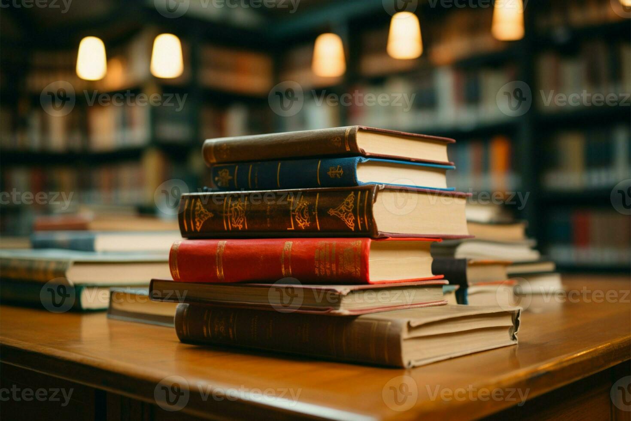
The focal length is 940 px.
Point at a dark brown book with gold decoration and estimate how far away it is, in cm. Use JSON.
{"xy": [325, 212], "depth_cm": 75.4}
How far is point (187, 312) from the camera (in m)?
0.803
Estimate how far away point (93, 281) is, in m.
1.044
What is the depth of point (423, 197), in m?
0.799
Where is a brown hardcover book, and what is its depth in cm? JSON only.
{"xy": [354, 331], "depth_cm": 70.2}
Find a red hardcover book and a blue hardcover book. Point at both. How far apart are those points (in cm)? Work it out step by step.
Red hardcover book: pixel (301, 260), depth: about 74.6 cm
Blue hardcover book: pixel (329, 173), depth: about 76.5 cm
Offset in the image plane: about 7.3 cm
Depth offset = 76.5 - 74.6 = 1.9 cm
Straight-line distance = sqrt(offset in the image plane^2 + depth offset^2) = sqrt(7.3^2 + 1.9^2) = 7.5 cm
